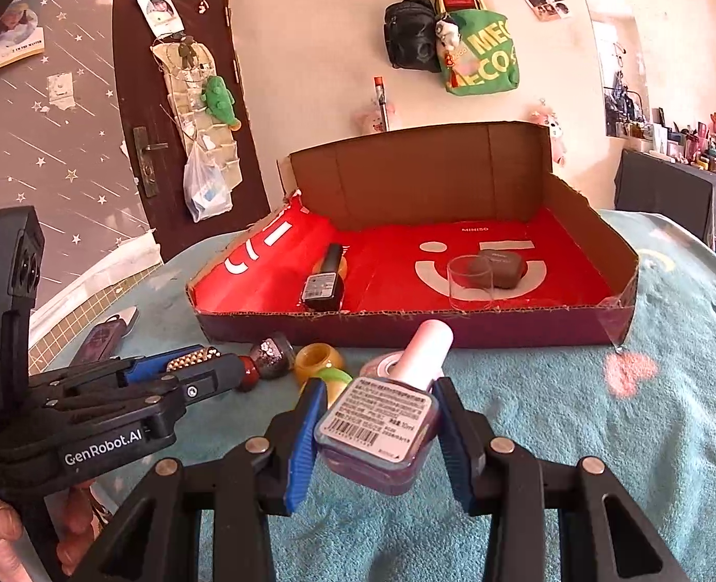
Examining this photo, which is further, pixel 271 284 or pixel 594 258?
pixel 271 284

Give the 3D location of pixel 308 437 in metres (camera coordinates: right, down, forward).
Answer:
(-0.015, 0.043, 0.085)

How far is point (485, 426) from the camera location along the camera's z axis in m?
0.080

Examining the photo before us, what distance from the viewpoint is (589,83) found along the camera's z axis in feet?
2.976

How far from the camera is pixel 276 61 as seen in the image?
1.211m

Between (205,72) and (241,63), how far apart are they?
34.5cm

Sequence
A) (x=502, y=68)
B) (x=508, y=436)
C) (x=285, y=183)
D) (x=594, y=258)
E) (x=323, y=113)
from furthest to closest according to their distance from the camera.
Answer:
(x=323, y=113) → (x=502, y=68) → (x=285, y=183) → (x=594, y=258) → (x=508, y=436)

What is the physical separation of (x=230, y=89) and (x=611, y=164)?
73.58 inches

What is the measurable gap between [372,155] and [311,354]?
29.4 centimetres

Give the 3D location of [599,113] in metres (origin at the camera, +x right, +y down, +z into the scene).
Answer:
(1.087, -0.845, 0.966)

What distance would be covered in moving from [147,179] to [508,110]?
1448 mm

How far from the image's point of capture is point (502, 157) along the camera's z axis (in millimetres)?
347

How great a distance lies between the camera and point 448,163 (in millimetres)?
375

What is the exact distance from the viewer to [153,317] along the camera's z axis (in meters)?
0.371

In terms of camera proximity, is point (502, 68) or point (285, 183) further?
point (502, 68)

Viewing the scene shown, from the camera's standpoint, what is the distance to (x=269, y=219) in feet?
1.267

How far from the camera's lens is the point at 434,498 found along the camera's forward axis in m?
0.123

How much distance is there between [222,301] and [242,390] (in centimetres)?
11.2

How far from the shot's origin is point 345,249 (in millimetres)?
411

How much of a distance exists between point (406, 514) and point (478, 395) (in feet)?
0.274

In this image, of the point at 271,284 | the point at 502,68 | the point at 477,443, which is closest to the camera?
the point at 477,443

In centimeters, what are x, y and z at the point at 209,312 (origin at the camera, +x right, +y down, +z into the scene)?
(-12.9, 1.7, 25.2)

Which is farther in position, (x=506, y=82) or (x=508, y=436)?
(x=506, y=82)
